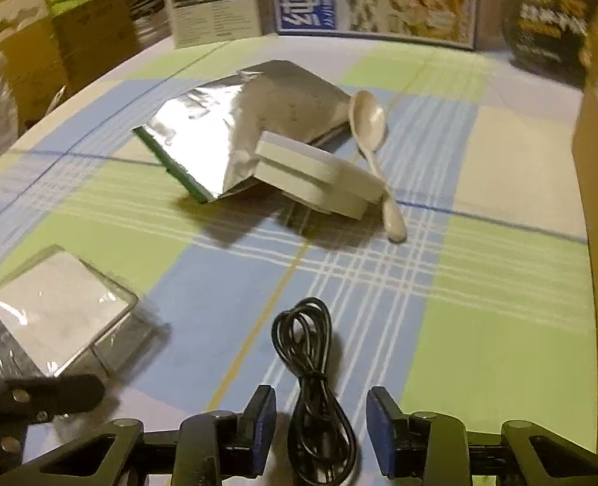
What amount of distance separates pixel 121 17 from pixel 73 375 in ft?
4.57

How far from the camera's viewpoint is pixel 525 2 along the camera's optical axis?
39.8cm

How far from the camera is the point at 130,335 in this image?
197 millimetres

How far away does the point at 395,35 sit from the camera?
20.27 inches

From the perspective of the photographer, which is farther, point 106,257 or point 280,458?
point 106,257

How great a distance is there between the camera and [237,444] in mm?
91

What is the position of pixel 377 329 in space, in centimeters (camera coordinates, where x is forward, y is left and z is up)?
(20.0, -3.7, -4.1)

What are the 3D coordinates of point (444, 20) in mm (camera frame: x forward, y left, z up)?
(475, -179, 288)

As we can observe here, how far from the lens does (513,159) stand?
0.30 m

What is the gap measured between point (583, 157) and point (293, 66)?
0.24m

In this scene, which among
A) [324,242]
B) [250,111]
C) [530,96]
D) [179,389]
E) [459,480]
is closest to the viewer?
[459,480]

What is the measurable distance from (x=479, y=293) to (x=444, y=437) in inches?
5.76

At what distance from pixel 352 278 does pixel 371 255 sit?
0.068 ft

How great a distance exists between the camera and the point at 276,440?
145mm

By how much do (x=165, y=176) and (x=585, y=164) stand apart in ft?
1.03

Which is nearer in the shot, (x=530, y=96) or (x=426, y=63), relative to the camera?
(x=530, y=96)

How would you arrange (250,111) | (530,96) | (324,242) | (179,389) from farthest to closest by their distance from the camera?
(530,96) > (250,111) > (324,242) > (179,389)

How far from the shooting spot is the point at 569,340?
0.18 metres

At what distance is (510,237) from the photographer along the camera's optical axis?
23.8 cm

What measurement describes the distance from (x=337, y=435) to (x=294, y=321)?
63 mm

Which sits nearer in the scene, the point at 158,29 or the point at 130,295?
the point at 130,295

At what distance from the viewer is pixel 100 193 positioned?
0.32 m

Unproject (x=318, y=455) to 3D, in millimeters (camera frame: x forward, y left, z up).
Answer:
(139, -7, -75)
